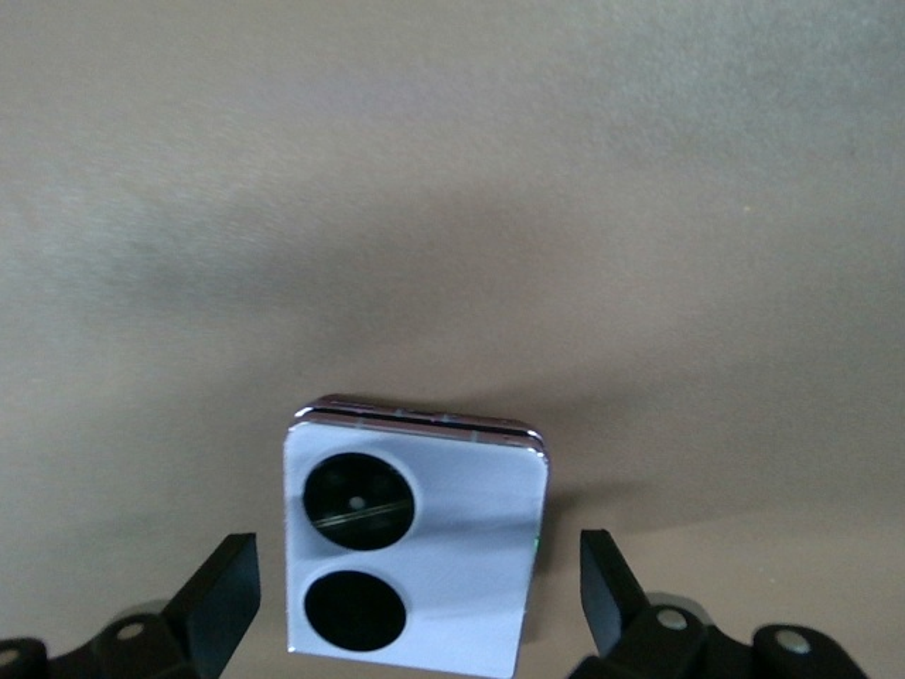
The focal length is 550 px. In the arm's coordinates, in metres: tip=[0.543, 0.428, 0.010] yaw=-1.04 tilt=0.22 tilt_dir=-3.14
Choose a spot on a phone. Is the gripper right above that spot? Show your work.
Phone: pixel (416, 505)
Where the gripper would land: (420, 541)
Gap right in the picture ≈ 0.001 m
Gap up in the picture ≈ 0.015 m
Picture right, in the arm's axes = (cos(yaw), sin(yaw)) = (cos(-1.04), sin(-1.04)) = (0.506, -0.862)
Picture up, in the arm's axes = (-sin(yaw), cos(yaw)) = (0.862, 0.506)
Move = gap right × picture right + gap up × picture up = 0.001 × (0.506, -0.862) + 0.015 × (0.862, 0.506) = (0.013, 0.007) m
Goal = tip + move = (0.543, 0.428) + (0.013, 0.007) = (0.556, 0.435) m
Distance to move = √(0.013² + 0.007²) = 0.015 m
Lined up (within 0.02 m)? 0.015 < 0.02, so yes
